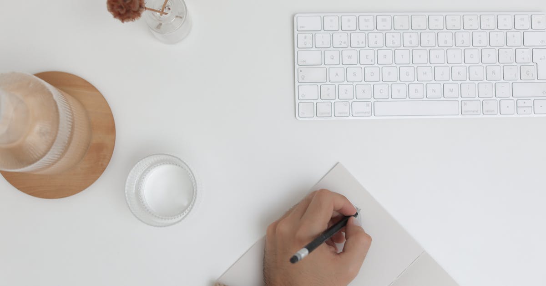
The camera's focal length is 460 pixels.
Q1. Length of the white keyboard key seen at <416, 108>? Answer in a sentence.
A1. I'd put the white keyboard key seen at <416, 108> at 93 millimetres.

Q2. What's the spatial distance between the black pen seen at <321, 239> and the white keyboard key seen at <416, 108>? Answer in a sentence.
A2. My estimate is 181 millimetres.

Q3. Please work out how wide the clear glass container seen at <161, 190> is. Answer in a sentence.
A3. My estimate is 78 millimetres.

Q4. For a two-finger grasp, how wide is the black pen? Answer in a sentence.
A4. It measures about 9 millimetres.

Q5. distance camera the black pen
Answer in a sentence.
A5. I'd say 455 millimetres.

